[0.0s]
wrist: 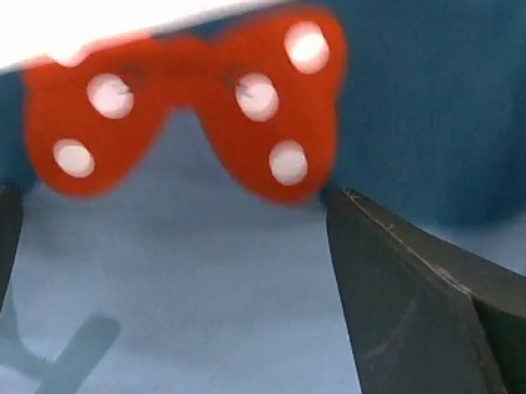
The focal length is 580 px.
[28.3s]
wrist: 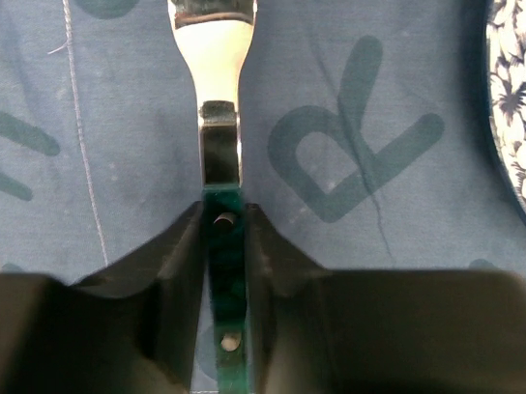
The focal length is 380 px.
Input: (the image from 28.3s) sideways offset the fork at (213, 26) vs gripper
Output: Left by 0.3 cm
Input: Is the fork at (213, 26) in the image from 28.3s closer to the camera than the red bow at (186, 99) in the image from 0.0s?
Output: Yes
